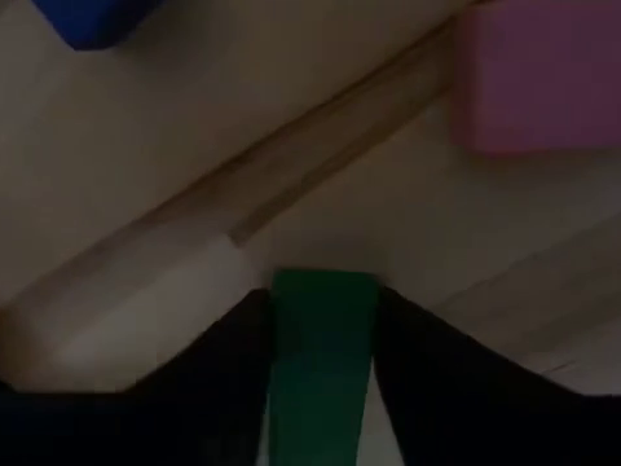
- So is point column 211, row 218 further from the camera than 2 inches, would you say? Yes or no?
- yes
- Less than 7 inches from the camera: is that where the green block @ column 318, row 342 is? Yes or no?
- yes
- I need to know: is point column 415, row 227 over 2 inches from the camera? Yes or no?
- yes
